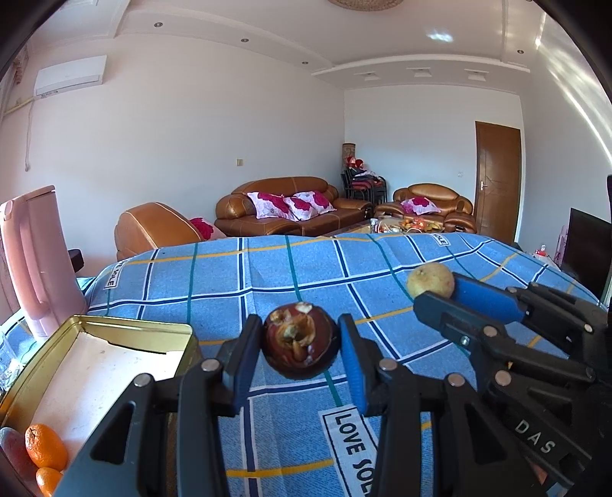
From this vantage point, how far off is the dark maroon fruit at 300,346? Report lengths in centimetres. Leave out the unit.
10.1

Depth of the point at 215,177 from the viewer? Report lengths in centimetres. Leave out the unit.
249.8

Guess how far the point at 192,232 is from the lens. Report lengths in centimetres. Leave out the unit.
114.6

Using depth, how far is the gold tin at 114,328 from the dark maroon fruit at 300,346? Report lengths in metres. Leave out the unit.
0.232

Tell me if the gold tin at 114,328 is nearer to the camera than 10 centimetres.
nope

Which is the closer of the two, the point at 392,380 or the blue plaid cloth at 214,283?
point at 392,380

